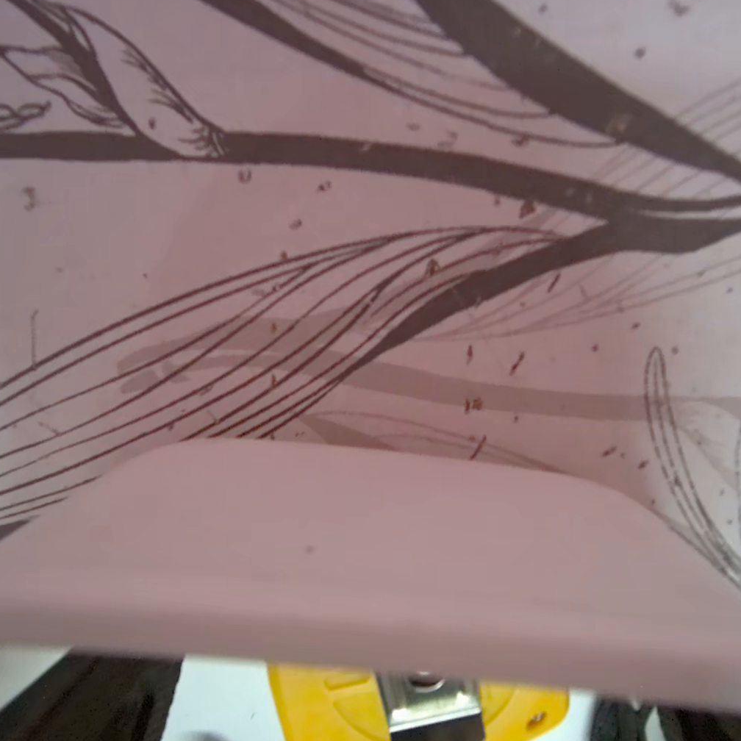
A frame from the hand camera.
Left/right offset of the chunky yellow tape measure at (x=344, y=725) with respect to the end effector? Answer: 1.6 cm to the left
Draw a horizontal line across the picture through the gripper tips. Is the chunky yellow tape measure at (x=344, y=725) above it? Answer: no
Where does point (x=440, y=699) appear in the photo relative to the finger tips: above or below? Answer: below
